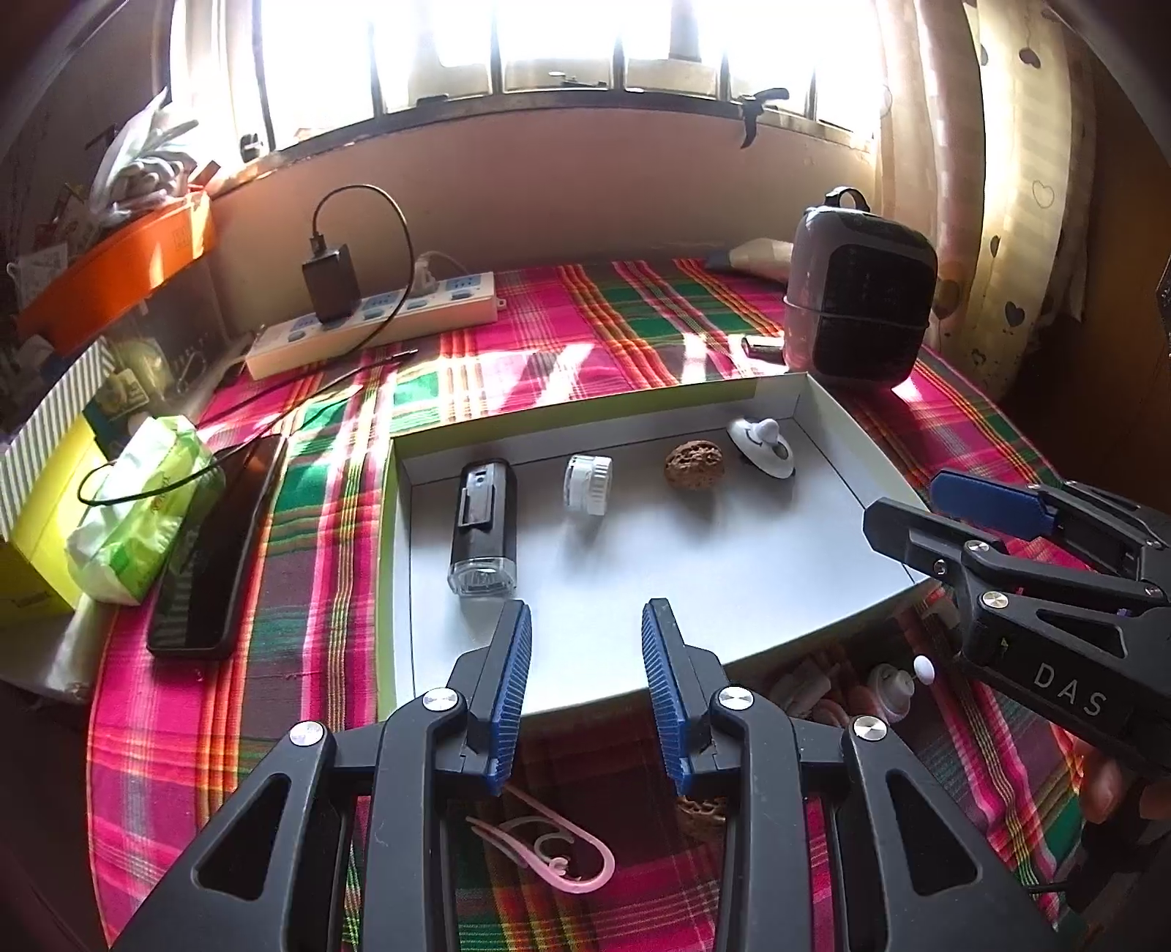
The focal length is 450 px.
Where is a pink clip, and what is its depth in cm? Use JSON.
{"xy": [550, 867], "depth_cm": 10.3}
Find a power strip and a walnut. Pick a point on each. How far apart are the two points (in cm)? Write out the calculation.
Power strip: at (461, 302), depth: about 35.1 cm
Walnut: at (693, 464), depth: about 20.8 cm
Offset across the image: about 21.8 cm
Depth offset = 35.1 - 20.8 = 14.3 cm
Total distance = sqrt(offset across the image^2 + depth offset^2) = sqrt(21.8^2 + 14.3^2) = 26.1 cm
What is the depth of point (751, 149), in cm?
41.9
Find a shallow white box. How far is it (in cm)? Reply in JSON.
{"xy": [766, 567], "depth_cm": 19.4}
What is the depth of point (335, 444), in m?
0.26
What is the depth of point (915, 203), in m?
0.34
